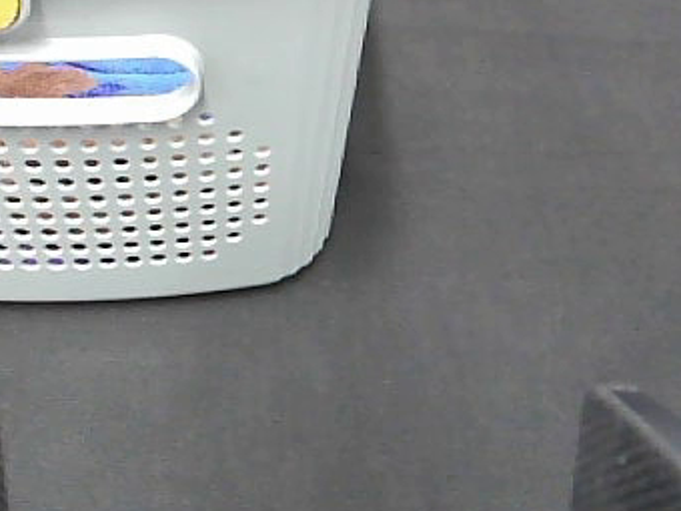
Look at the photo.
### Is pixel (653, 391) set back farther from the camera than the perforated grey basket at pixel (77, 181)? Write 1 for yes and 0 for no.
1

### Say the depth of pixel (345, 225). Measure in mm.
470

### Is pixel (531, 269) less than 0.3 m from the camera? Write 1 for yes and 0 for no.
0

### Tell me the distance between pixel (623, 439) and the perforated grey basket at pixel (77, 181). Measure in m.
0.286

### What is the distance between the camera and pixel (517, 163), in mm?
503

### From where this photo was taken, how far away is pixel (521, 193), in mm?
490

